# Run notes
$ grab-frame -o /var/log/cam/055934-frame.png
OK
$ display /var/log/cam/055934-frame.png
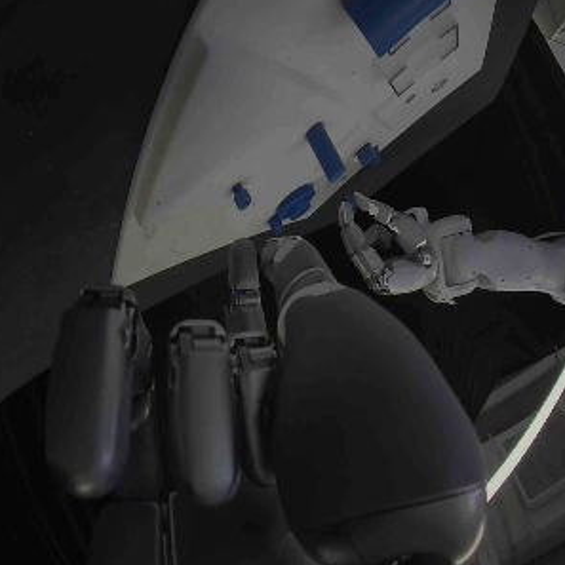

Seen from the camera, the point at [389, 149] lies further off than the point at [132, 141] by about 11.3 inches.
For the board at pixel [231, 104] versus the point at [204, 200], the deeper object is the point at [204, 200].
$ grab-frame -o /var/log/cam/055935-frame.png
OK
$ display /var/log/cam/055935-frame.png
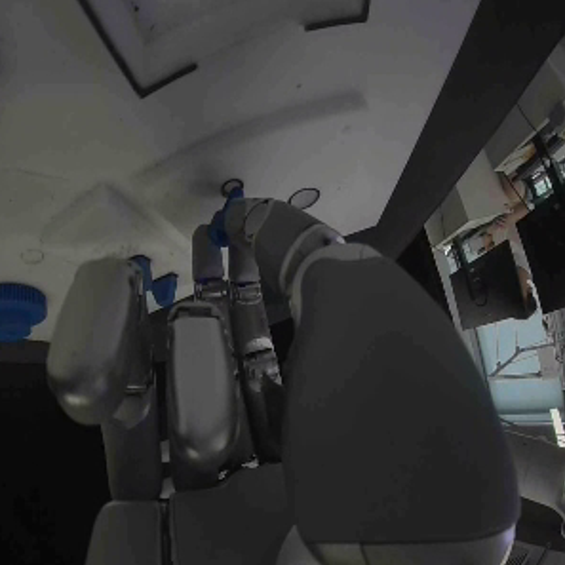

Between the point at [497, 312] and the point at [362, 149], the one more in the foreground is the point at [362, 149].
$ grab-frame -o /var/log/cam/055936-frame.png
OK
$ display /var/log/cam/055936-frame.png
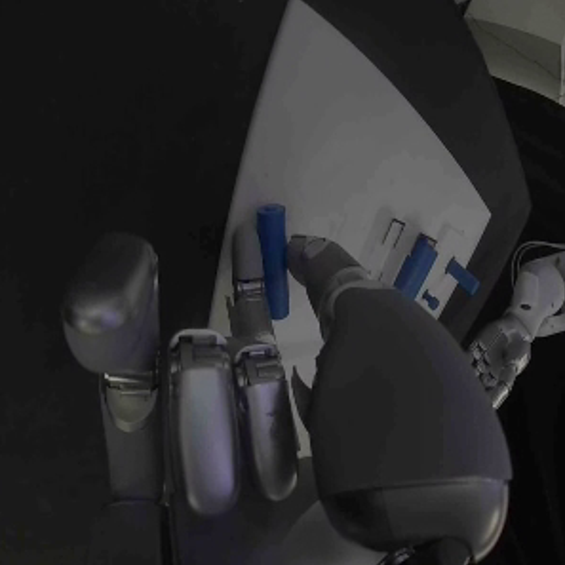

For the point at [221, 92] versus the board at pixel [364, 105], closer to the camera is the point at [221, 92].
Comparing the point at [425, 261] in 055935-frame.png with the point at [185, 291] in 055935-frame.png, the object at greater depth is the point at [425, 261] in 055935-frame.png.
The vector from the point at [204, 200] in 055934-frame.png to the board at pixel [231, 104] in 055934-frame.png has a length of 2.9 inches.
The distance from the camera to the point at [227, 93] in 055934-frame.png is 4.4 inches.
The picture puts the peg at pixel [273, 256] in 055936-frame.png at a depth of 5.4 inches.
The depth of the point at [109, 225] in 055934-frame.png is 6.3 inches.
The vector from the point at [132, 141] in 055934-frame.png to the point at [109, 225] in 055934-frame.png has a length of 2.5 inches.
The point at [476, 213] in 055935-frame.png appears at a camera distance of 44.2 inches.
